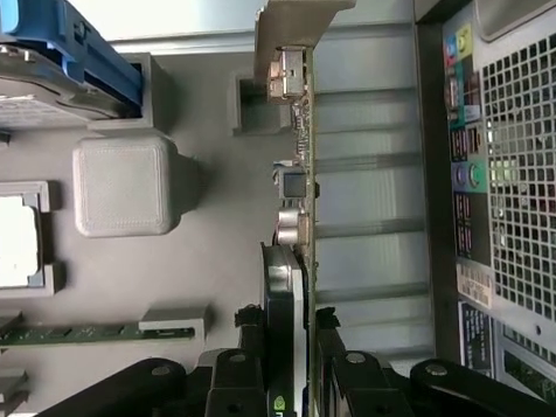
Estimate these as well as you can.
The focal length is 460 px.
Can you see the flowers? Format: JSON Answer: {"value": false}
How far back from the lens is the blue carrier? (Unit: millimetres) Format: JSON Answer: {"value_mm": 125}
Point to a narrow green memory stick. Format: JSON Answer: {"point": [64, 333]}
